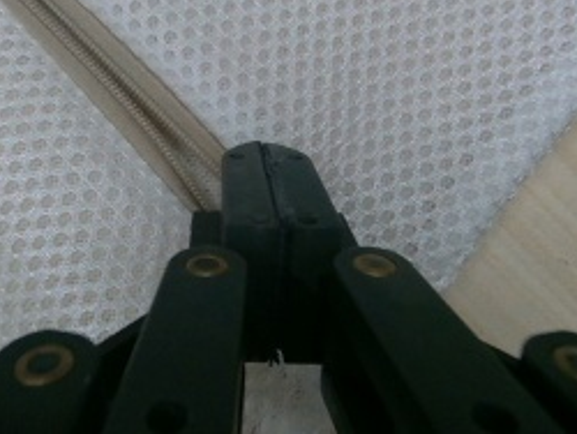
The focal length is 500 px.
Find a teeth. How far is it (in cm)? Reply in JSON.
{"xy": [111, 88], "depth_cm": 10.8}
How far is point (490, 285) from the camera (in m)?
0.109
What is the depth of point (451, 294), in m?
0.107
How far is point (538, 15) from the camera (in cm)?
11.8
